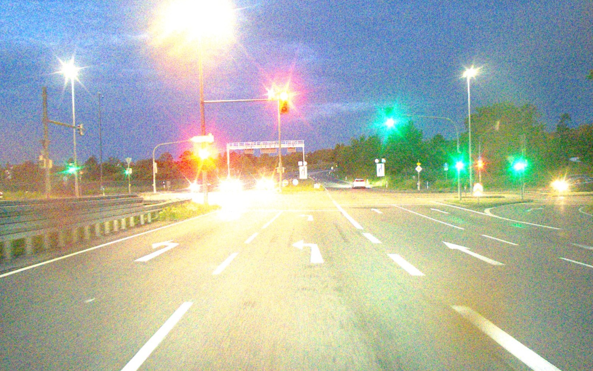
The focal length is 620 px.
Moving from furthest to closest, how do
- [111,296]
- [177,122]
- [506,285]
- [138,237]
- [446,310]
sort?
[177,122]
[138,237]
[506,285]
[111,296]
[446,310]

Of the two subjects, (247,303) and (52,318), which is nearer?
(52,318)

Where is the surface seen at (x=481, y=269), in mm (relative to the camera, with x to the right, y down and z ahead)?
(3468, 1493, 11528)

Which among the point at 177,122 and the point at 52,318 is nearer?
the point at 52,318

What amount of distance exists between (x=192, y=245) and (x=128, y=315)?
8.80m

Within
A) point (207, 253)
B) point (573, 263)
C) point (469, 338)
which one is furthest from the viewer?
point (207, 253)

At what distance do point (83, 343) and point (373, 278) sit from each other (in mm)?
5549

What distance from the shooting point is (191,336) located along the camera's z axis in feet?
20.9

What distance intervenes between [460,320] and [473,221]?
19.6m

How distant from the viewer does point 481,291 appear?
910 centimetres

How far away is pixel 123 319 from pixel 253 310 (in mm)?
1564

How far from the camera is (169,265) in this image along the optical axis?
11925mm

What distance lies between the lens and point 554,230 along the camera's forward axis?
21.1 m

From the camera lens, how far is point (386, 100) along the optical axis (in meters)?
45.1

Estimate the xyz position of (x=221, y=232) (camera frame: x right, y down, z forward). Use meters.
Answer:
(-2.49, 1.47, 20.49)

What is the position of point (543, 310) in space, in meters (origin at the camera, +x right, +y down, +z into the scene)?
(3.11, 1.50, 7.73)

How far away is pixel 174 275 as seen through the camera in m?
10.7

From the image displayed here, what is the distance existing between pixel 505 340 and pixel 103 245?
11940 millimetres

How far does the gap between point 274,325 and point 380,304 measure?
1.83 m

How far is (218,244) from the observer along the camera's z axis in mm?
16155

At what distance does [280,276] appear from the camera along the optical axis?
10458 mm

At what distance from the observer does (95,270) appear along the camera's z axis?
11.1 meters

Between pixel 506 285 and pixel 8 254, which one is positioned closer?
pixel 506 285
